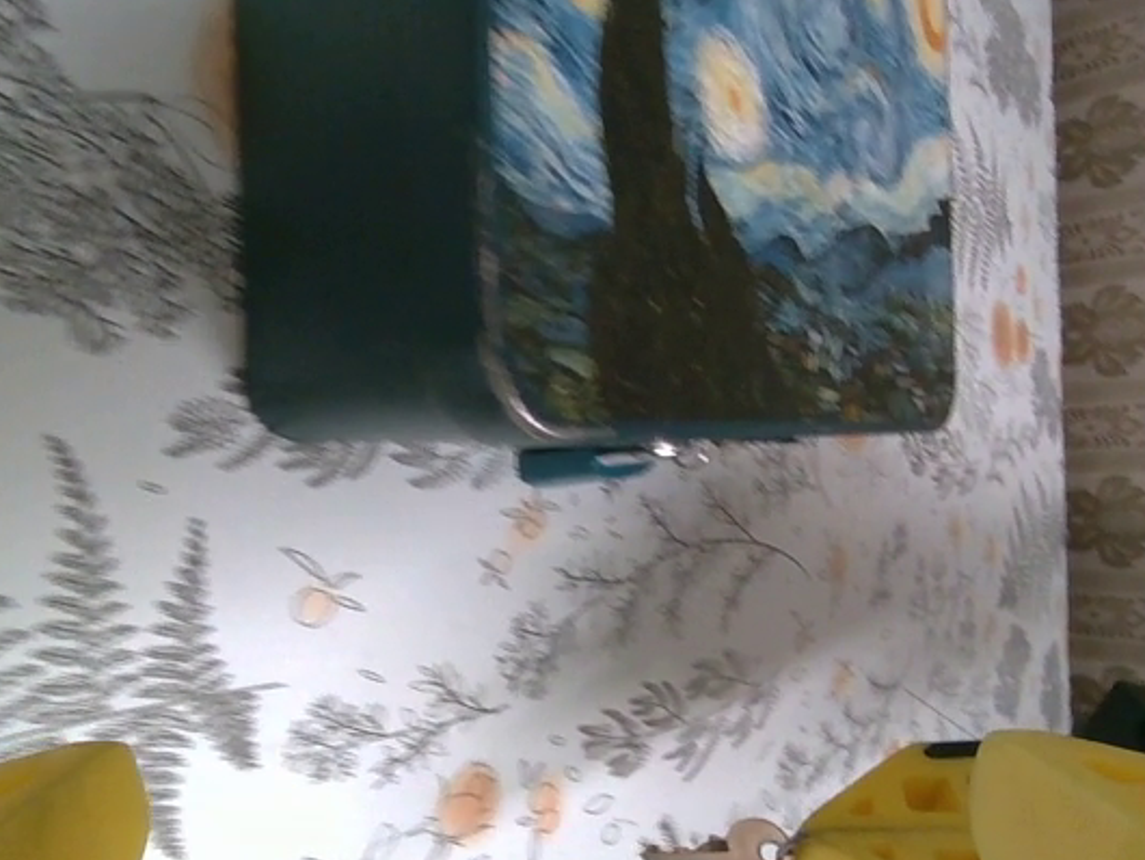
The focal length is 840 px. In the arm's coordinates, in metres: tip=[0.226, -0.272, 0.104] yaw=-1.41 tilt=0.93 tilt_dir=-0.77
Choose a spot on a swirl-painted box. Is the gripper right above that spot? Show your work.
Swirl-painted box: at (584, 204)
Spot straight below the gripper: (201, 674)
Offset right in the image: about 0.021 m
Offset up in the image: about 0.074 m
Image right, in the arm's axes = (cos(yaw), sin(yaw)) = (cos(-1.41), sin(-1.41)) = (0.160, -0.987)
Image up, in the arm's axes = (-sin(yaw), cos(yaw)) = (0.987, 0.160)
Move = offset right * image right + offset up * image up = 0.021 * (0.160, -0.987) + 0.074 * (0.987, 0.160) = (0.076, -0.009) m
Goal = tip + move = (0.226, -0.272) + (0.076, -0.009) = (0.302, -0.281) m
Length of the move = sqrt(0.076^2 + (-0.009)^2) = 0.077 m
Lined up (within 0.02 m)? 0.077 >= 0.02, so no
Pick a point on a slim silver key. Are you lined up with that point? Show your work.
Slim silver key: at (737, 854)
Spot straight below the gripper: (201, 674)
Offset right in the image: about 0.088 m
Offset up in the image: about -0.044 m
Image right, in the arm's axes = (cos(yaw), sin(yaw)) = (cos(-1.41), sin(-1.41)) = (0.160, -0.987)
Image up, in the arm's axes = (-sin(yaw), cos(yaw)) = (0.987, 0.160)
Move = offset right * image right + offset up * image up = 0.088 * (0.160, -0.987) + (-0.044) * (0.987, 0.160) = (-0.029, -0.094) m
Goal = tip + move = (0.226, -0.272) + (-0.029, -0.094) = (0.197, -0.366) m
Length of the move = sqrt((-0.029)^2 + (-0.094)^2) = 0.098 m
Lined up (within 0.02 m)? 0.098 >= 0.02, so no
